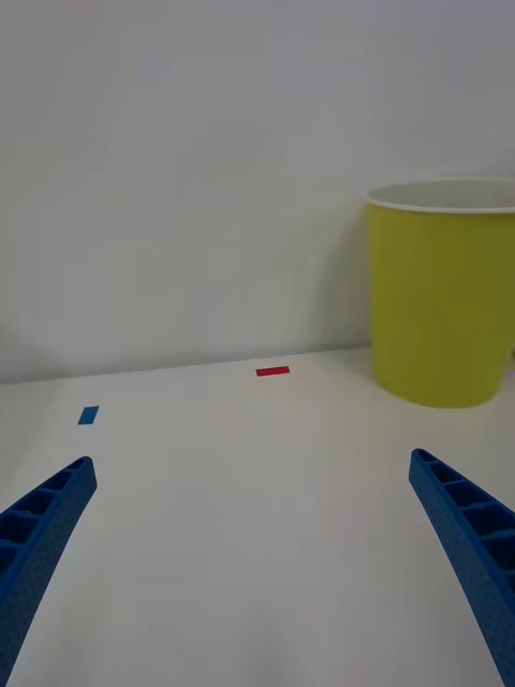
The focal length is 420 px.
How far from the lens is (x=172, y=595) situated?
0.309 meters

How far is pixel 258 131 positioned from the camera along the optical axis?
1.634 feet

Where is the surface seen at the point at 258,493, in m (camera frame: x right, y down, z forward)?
(0.002, 0.138, 0.394)

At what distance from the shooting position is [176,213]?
53.2cm

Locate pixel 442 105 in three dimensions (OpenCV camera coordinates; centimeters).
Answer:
(22.5, -29.0, 50.4)

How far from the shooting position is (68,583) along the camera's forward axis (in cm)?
32.1

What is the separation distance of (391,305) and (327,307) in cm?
14.6

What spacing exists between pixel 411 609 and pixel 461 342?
268 mm

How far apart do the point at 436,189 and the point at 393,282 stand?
0.571 ft

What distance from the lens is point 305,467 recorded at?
421 millimetres

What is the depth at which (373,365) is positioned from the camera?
558 millimetres

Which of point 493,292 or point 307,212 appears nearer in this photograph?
point 493,292

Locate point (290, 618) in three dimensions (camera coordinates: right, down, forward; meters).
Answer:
(0.024, 0.189, 0.289)

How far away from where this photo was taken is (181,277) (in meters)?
0.570

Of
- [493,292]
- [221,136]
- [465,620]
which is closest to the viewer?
[465,620]

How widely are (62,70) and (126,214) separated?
16.0cm

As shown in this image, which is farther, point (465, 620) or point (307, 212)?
point (307, 212)

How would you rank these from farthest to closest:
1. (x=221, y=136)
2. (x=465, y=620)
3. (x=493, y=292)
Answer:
(x=221, y=136) → (x=493, y=292) → (x=465, y=620)

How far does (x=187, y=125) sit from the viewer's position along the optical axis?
48.8 centimetres

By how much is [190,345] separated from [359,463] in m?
0.302

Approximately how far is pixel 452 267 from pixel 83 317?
0.466m

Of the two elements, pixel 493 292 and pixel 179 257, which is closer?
pixel 493 292

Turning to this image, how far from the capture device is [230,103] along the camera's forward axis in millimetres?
482
